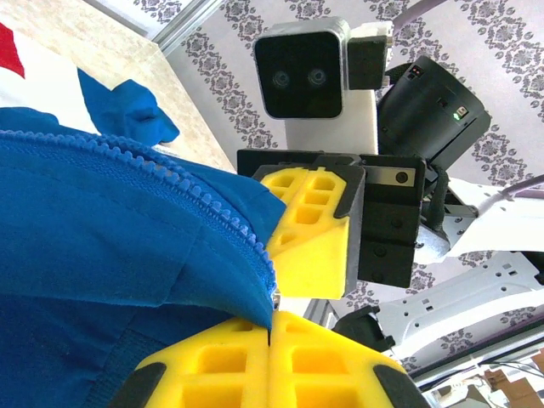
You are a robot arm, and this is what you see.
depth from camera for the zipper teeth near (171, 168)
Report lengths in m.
0.08
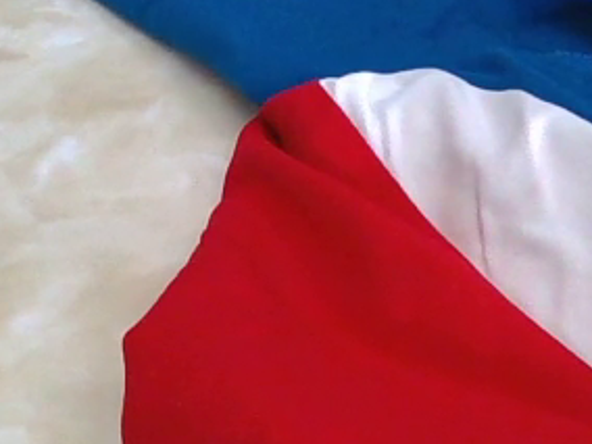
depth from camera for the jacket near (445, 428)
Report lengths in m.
0.15
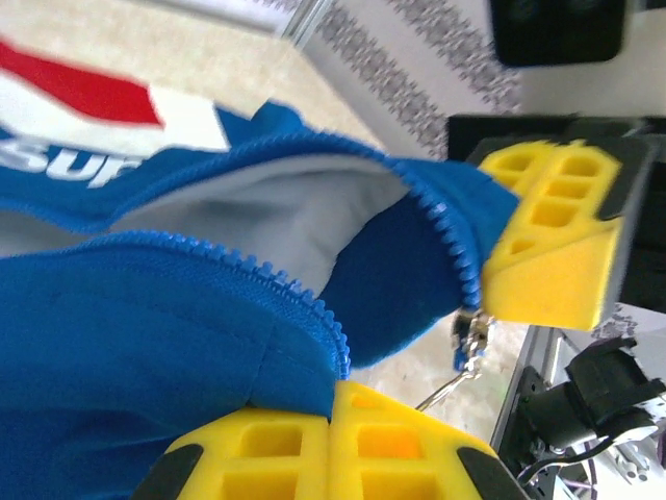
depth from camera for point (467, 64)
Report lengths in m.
0.71
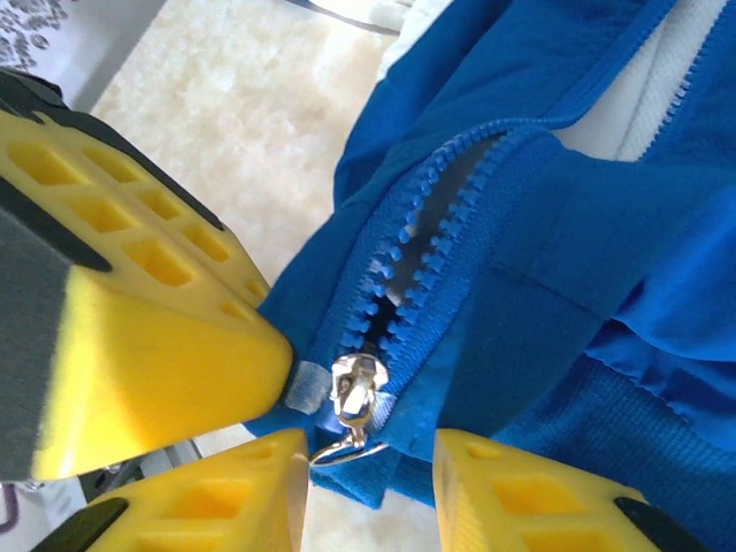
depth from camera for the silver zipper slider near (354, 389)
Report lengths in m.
0.08
